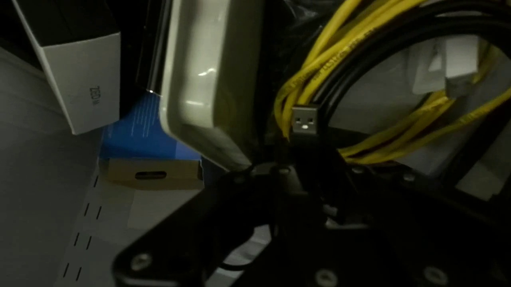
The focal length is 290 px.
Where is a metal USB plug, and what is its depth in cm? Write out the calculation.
Location: (305, 119)
Endpoints: (305, 106), (305, 134)
Size in pixels = 134 - 106 = 28 px
Physical size ≈ 1.5 cm
Depth = focal length · physical size / size in pixels = 290 · 1.5 / 28 = 15.5 cm
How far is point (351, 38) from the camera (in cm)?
14.6
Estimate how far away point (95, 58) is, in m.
0.197
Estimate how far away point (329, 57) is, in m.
0.151
